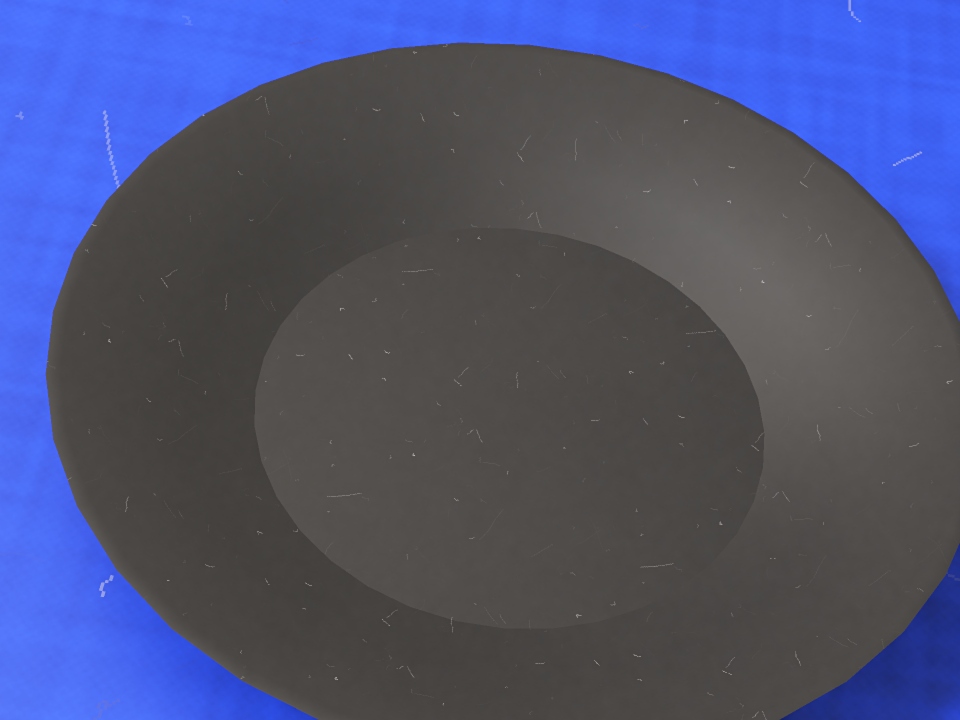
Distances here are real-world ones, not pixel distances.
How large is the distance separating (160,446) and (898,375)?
16.0 cm

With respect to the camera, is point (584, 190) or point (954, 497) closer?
point (954, 497)

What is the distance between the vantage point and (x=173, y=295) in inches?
17.20

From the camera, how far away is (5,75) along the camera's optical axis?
49.8 cm

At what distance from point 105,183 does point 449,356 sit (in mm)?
98

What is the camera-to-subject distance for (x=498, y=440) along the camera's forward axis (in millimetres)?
431

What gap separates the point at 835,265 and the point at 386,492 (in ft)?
0.388

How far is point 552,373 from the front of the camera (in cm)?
44.5

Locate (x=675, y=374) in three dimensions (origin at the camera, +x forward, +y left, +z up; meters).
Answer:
(0.448, -0.044, -0.003)

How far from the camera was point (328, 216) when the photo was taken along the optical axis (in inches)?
18.28

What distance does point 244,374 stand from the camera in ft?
1.429

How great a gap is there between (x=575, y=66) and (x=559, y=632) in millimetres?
151

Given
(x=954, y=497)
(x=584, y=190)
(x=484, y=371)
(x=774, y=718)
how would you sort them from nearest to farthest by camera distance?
(x=774, y=718), (x=954, y=497), (x=484, y=371), (x=584, y=190)

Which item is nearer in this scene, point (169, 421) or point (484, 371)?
point (169, 421)

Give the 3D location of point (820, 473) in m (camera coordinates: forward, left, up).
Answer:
(0.427, -0.073, -0.024)

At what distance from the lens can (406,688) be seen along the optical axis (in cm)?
37.5

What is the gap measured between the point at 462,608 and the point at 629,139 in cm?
13.4

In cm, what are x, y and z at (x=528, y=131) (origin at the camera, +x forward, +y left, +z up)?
(48.0, -1.2, 5.5)

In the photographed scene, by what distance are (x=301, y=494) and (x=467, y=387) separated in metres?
0.047

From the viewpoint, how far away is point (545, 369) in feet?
1.462

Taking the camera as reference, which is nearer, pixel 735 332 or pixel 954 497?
pixel 954 497

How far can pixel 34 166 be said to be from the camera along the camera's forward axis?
1.570 feet

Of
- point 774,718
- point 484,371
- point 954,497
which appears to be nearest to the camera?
point 774,718
